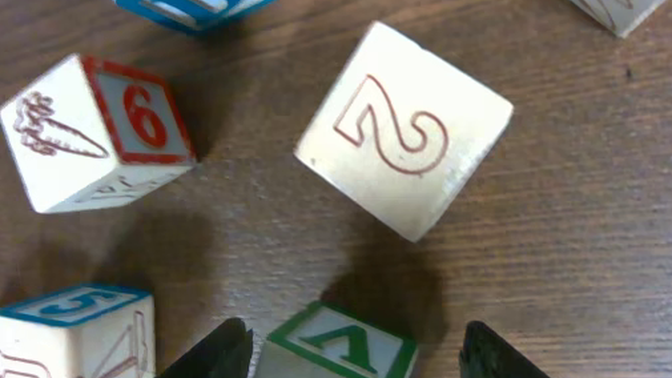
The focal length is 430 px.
- depth reading for the small green-lettered light-wood cube at pixel (334, 369) (metres): 0.086
- side offset the small green-lettered light-wood cube at pixel (334, 369) (metres; use signs: + is right): -0.003
